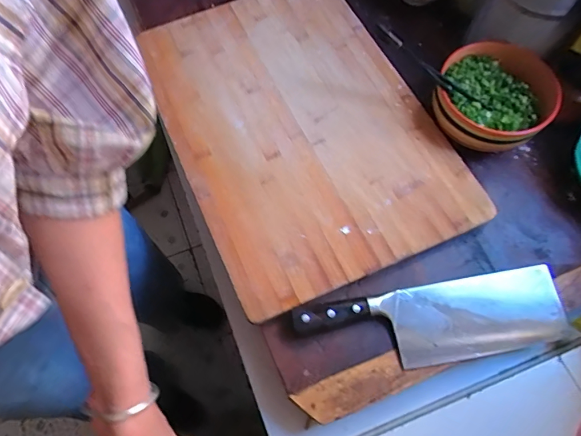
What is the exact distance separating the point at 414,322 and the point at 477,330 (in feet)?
0.253

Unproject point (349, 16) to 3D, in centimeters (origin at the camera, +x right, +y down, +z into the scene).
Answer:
(9.3, -31.8, 66.7)

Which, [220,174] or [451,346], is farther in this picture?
[220,174]

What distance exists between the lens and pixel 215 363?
45.53 inches

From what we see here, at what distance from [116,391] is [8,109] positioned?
225 mm

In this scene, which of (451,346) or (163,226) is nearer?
(451,346)

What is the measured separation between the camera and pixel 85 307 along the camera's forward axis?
1.012 feet

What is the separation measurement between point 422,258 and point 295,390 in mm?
232

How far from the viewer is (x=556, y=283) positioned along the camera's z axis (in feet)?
1.725

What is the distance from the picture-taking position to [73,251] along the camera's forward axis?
297mm

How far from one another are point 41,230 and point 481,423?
482 millimetres

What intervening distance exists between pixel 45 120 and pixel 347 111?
436mm

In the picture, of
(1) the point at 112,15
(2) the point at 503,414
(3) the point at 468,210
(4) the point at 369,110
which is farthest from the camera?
(4) the point at 369,110

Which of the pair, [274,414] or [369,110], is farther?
[369,110]

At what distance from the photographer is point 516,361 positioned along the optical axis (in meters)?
0.487

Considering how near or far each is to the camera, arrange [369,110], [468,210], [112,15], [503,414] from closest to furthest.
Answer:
[112,15]
[503,414]
[468,210]
[369,110]

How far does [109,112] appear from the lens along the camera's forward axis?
28.4cm

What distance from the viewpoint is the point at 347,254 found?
1.673 feet

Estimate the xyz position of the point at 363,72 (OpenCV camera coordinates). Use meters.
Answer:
(0.108, -0.219, 0.632)

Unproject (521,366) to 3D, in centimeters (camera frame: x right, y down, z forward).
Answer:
(26.8, 17.2, 48.6)

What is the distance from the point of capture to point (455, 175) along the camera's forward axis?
559 mm

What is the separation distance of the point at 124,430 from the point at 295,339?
0.698 feet

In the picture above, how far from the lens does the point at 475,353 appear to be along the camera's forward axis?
0.487 m
